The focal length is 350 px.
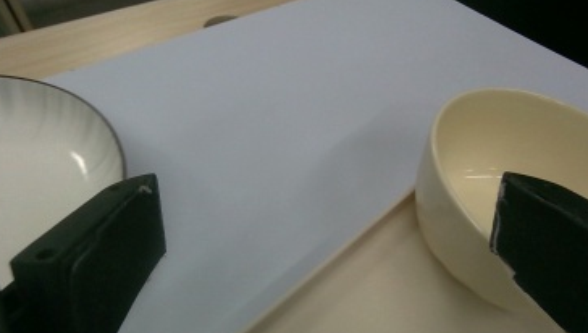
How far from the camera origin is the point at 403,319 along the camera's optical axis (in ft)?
0.57

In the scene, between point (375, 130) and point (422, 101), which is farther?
point (422, 101)

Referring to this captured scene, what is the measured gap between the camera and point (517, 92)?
0.20 metres

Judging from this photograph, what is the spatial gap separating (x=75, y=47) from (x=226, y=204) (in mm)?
218

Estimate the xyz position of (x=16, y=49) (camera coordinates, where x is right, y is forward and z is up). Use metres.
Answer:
(-0.232, 0.290, 0.098)

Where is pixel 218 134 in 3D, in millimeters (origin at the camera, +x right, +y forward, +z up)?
(-50, 233, 21)

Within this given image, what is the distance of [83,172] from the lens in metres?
0.19

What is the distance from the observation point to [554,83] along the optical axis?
0.32 meters

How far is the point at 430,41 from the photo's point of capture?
33.8 cm

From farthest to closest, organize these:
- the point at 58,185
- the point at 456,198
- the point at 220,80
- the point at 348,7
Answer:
the point at 348,7, the point at 220,80, the point at 58,185, the point at 456,198

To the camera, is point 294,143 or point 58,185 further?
point 294,143

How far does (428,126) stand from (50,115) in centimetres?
25.0

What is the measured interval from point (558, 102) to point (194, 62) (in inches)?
9.59

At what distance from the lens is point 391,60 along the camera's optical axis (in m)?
0.31

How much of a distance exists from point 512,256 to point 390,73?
0.789 ft

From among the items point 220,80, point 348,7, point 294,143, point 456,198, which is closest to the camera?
point 456,198

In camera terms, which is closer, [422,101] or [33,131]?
[33,131]

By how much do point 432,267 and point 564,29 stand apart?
0.45 meters

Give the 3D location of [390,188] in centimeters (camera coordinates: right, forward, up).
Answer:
(6.1, 22.5, -1.4)

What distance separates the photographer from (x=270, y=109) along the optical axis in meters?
0.25

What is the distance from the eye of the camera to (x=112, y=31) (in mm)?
319

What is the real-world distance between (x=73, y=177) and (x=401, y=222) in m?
0.18

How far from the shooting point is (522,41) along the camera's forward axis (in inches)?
14.32
